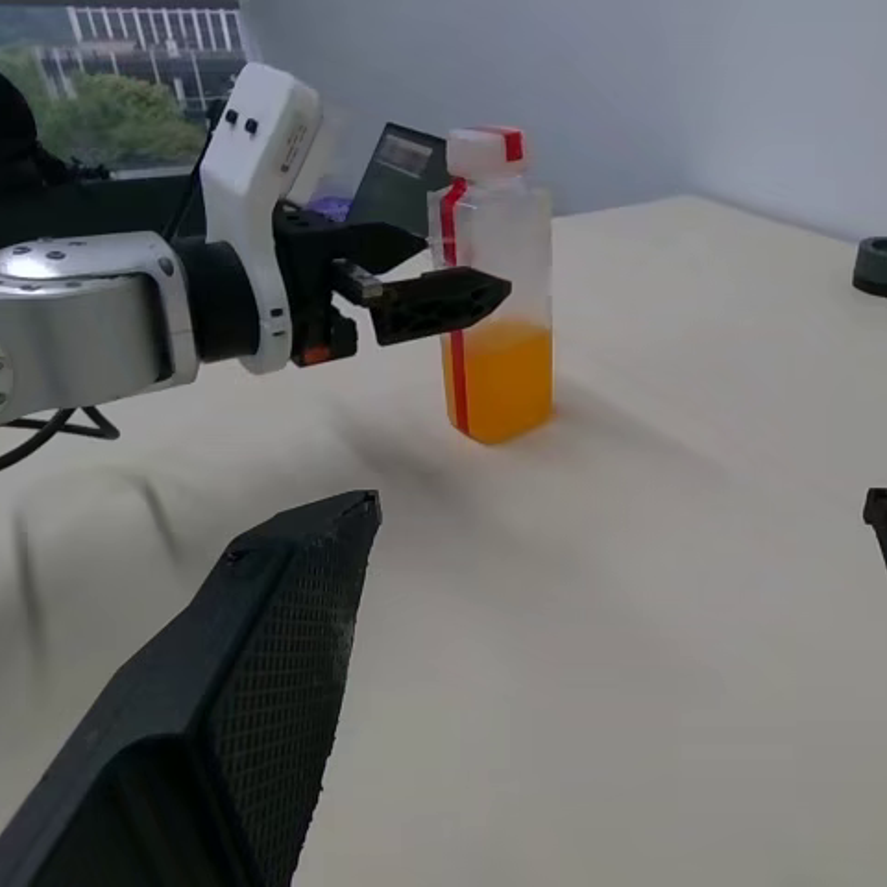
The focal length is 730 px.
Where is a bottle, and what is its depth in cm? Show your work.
Pixel: (505, 381)
Endpoints: (488, 128), (493, 442)
Size in the image = √((493 - 488)² + (442 - 128)²) = 314 px
True size ≈ 15.7 cm
Distance = focal length × true size / size in the image = 730 × 15.7 / 314 = 36.5 cm
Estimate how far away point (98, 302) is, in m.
0.255
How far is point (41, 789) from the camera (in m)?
0.055
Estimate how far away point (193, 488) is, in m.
0.359
